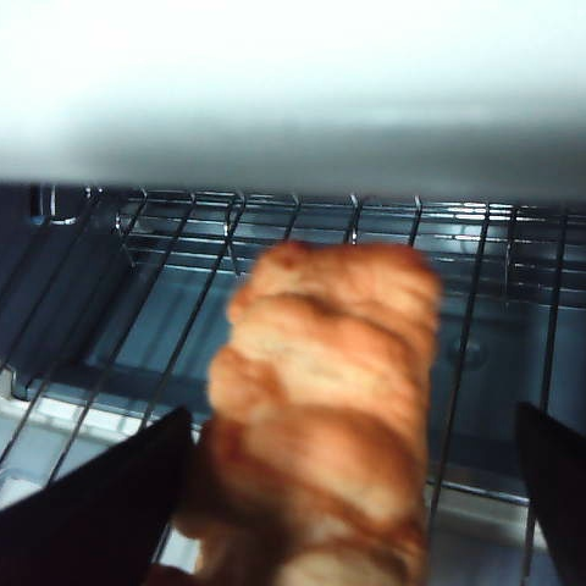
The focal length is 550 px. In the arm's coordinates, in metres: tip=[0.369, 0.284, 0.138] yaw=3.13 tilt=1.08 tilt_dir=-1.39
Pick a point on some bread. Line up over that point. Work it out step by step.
Bread: at (325, 414)
Going straight down, the gripper lands at: (357, 423)
Gap right in the image ≈ -0.003 m
Gap up in the image ≈ -0.003 m
Image right, in the arm's axes = (cos(yaw), sin(yaw)) = (cos(3.13), sin(3.13)) = (-1.000, 0.012)
Image up, in the arm's axes = (-sin(yaw), cos(yaw)) = (-0.012, -1.000)
Move = gap right · image right + gap up · image up = -0.003 · (-1.000, 0.012) + (-0.003) · (-0.012, -1.000) = (0.003, 0.003) m
New position = tip + move = (0.369, 0.284) + (0.003, 0.003) = (0.372, 0.287) m
Length of the move = √(0.003² + 0.003²) = 0.004 m
Lined up to begin with (within 0.02 m)? 0.004 < 0.02, so yes
